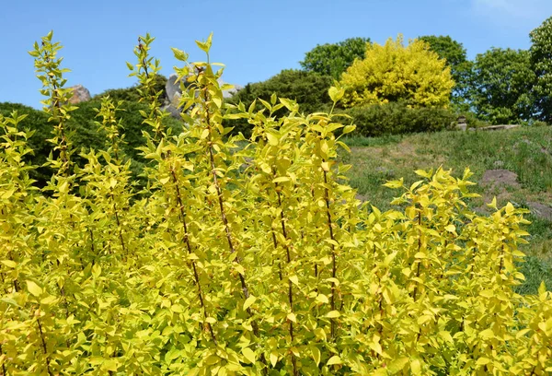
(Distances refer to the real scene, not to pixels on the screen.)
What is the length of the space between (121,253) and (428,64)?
17457mm

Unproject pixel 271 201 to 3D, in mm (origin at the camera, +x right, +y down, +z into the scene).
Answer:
(-19, 61, 2059)

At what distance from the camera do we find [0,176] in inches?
107

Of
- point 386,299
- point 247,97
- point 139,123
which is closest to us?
point 386,299

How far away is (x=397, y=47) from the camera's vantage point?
19.0 metres

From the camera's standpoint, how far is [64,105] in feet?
12.1

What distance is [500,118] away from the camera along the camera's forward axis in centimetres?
3034

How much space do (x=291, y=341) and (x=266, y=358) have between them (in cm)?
18

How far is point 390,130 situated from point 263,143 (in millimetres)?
12408

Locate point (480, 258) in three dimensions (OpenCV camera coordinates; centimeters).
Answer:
(124, 43, 271)

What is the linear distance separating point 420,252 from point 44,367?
182 cm

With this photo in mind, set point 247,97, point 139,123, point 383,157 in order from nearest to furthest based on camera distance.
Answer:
1. point 139,123
2. point 383,157
3. point 247,97

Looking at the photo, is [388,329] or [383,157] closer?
[388,329]

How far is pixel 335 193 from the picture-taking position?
7.04 feet

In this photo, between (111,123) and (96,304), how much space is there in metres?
2.22

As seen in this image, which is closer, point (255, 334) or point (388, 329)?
point (388, 329)

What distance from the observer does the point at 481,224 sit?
2783 mm

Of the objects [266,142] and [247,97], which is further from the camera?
[247,97]

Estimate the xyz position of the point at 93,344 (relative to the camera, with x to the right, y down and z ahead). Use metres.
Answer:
(-0.84, 0.72, 2.07)

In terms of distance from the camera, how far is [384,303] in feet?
6.45

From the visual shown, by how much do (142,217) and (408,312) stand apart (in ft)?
6.97

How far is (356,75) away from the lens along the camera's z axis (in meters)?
18.4

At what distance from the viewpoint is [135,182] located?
3299 mm
